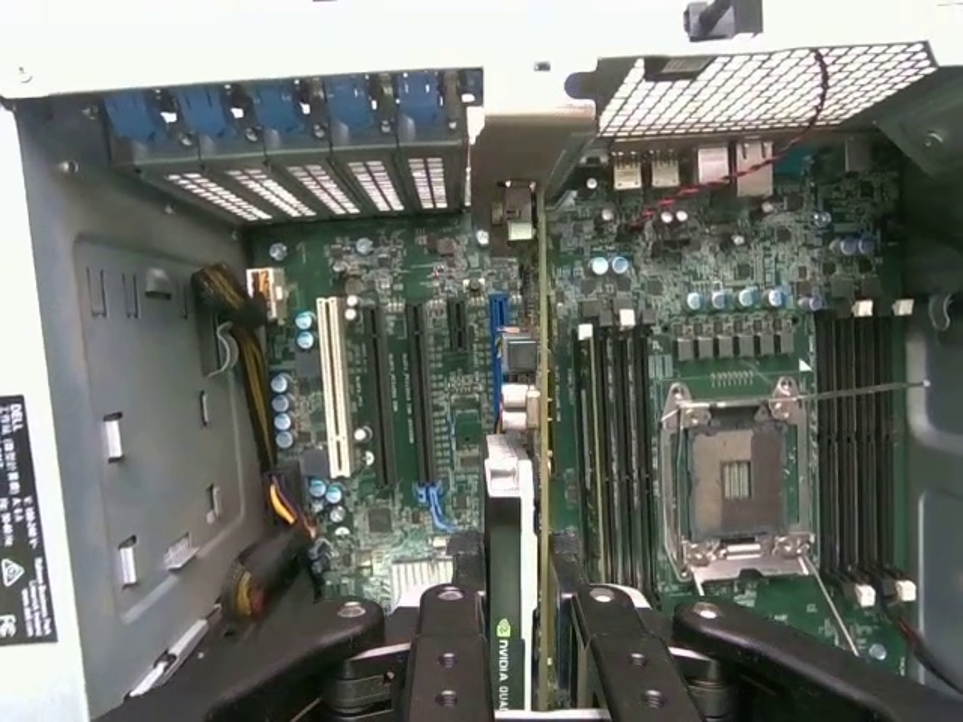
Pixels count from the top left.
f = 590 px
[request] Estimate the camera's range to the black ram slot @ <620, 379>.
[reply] 293 millimetres
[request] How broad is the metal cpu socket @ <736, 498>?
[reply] 77 millimetres
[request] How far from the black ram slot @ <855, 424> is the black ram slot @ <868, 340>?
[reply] 43 millimetres
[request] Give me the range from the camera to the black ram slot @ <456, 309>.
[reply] 284 millimetres
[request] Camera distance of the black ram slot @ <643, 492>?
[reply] 298 millimetres
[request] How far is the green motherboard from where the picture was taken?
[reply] 289 millimetres
